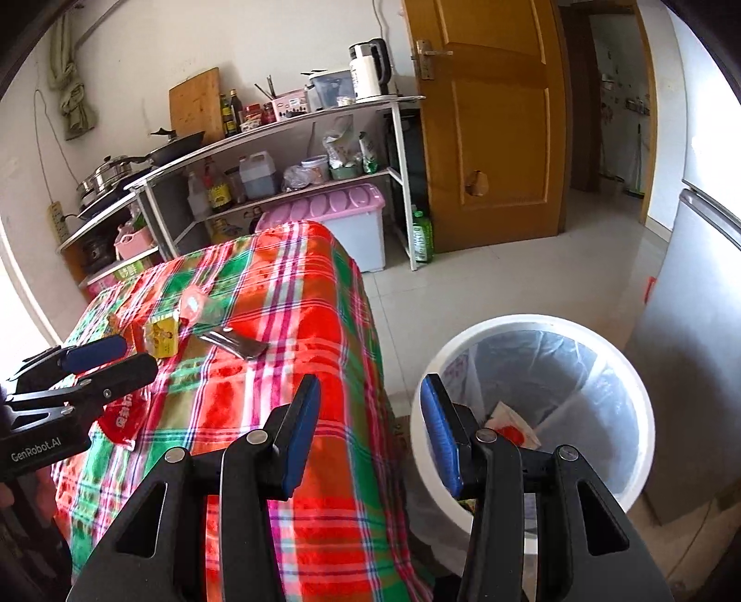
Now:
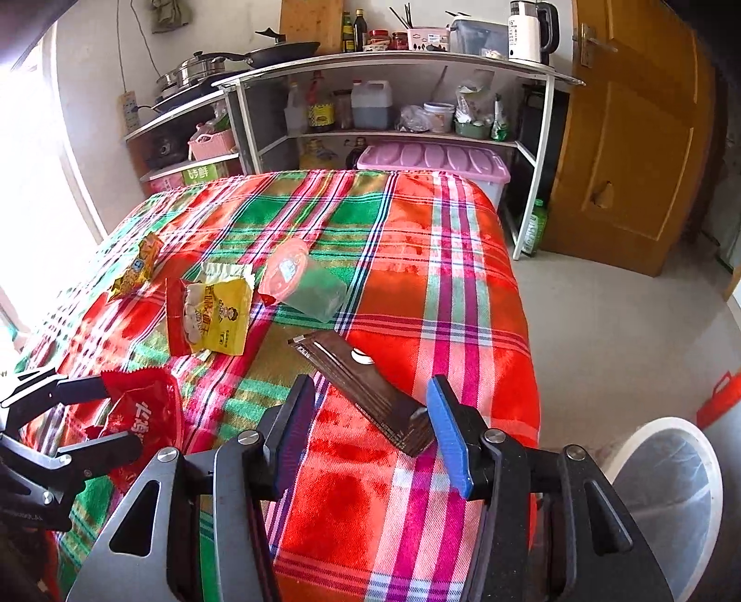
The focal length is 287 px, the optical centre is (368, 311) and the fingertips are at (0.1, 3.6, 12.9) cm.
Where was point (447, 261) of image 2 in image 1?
[281, 276]
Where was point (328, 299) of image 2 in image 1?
[218, 314]
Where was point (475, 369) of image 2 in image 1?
[288, 320]
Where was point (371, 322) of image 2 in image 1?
[237, 318]
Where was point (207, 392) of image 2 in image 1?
[161, 375]
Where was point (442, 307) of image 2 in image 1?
[273, 299]
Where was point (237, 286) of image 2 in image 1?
[170, 321]
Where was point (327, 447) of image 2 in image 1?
[216, 372]
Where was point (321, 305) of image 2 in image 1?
[212, 317]
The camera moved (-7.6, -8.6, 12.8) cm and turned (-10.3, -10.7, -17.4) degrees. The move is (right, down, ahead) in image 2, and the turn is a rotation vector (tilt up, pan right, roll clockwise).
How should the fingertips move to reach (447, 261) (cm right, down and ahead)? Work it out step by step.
In image 1: (281, 276)
Lens distortion: too large to triangulate
Depth ≈ 20.3 cm
Right of the camera ≈ 5.8 cm
Down from the camera ≈ -3.7 cm
From the fingertips = (right, down, depth) − fingertips = (5.8, -3.7, 20.3) − (0.1, 3.6, 12.9) = (5.7, -7.3, 7.4) cm
Would closing now pinch that exact spot? no
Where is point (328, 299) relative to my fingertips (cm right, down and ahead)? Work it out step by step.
In image 1: (218, 314)
Lens distortion: too large to triangulate
Depth ≈ 17.6 cm
Right of the camera = (x − centre x) × depth / focal length = (328 − 368) × 17.6 / 287 = -2.5 cm
Down from the camera = (y − centre y) × depth / focal length = (299 − 311) × 17.6 / 287 = -0.7 cm
From the fingertips = (right, down, depth) − fingertips = (-2.5, -0.7, 17.6) − (0.1, 3.6, 12.9) = (-2.6, -4.3, 4.7) cm
Would closing now pinch that exact spot? no
